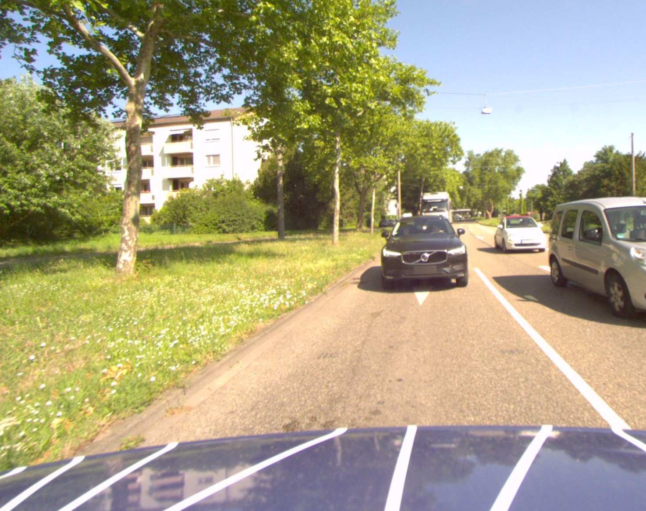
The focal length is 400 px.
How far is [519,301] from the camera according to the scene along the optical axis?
714 cm

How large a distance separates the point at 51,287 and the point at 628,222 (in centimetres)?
1226

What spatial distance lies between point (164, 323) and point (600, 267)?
21.8ft

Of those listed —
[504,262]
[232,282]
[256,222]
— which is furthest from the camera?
[256,222]

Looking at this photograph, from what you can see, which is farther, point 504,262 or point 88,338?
point 504,262

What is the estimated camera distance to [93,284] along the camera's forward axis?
10747 millimetres

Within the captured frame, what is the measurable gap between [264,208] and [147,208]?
1960 cm

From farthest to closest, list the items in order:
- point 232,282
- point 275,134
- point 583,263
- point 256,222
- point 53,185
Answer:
point 256,222 > point 53,185 > point 275,134 > point 232,282 > point 583,263

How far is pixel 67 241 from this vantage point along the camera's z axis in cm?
2909

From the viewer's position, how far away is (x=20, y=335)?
707 centimetres

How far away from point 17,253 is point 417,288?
20.7m

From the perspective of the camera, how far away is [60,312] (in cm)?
793

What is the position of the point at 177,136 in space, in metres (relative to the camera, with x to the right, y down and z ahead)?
(-15.90, -13.97, 50.51)

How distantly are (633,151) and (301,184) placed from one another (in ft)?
129

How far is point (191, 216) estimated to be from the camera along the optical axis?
35.4m

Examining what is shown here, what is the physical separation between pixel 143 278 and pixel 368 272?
19.8 feet

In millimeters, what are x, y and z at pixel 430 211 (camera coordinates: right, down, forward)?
(9696, -3845, 33834)

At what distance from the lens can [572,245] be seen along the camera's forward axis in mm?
6550

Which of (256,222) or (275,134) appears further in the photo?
(256,222)

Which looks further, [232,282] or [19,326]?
[232,282]

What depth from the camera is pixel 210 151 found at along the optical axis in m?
47.2

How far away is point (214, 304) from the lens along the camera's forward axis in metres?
7.85

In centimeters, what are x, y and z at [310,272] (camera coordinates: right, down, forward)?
(-18, 45, 1139)
